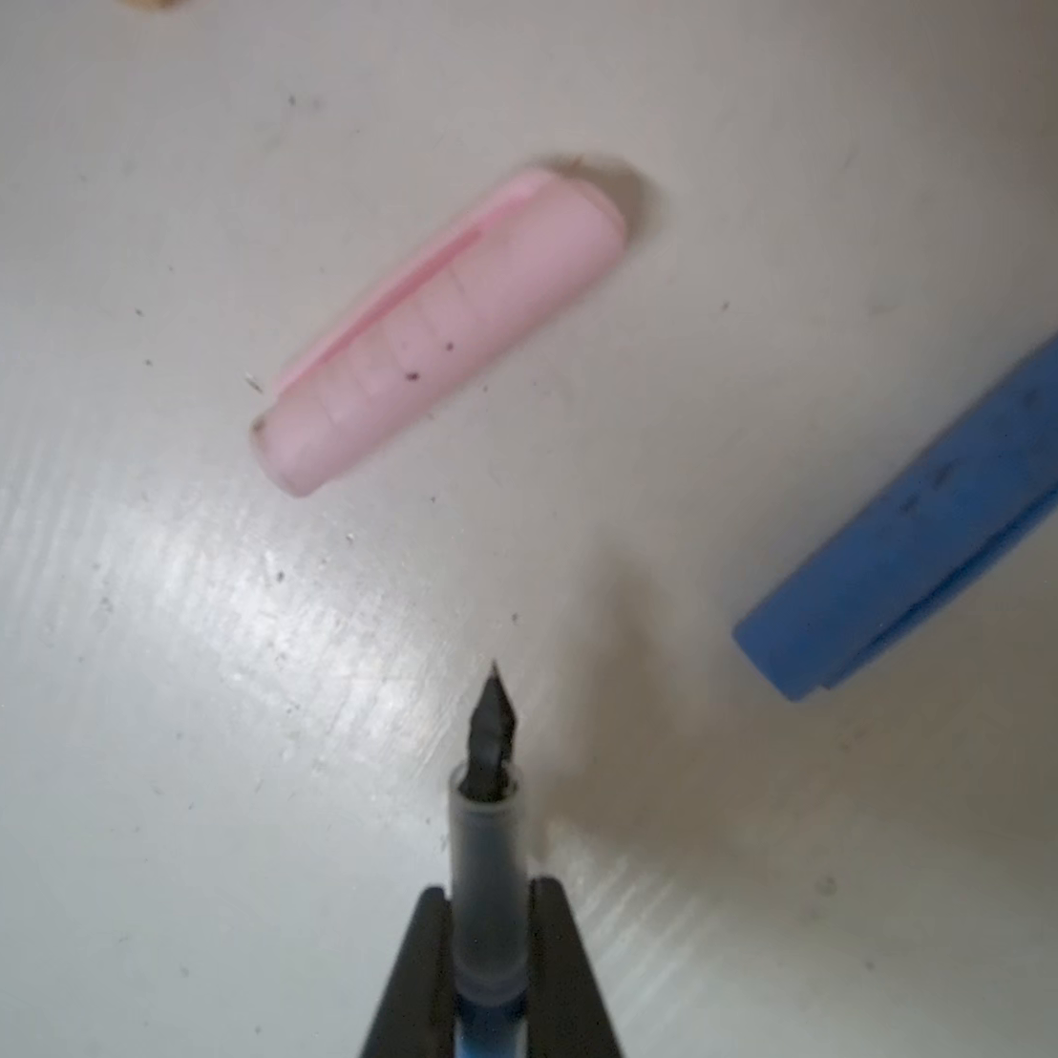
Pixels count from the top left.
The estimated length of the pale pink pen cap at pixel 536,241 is 2 inches.
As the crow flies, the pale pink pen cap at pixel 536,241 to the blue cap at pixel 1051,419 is 3 inches.
